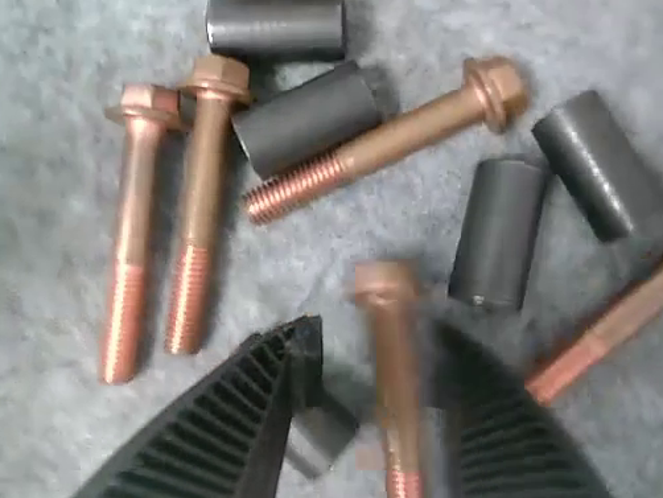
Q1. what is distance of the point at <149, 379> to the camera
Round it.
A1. Around 16 centimetres

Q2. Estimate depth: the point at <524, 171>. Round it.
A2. Around 14 centimetres

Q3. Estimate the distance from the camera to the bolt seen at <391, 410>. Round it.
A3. Around 14 centimetres

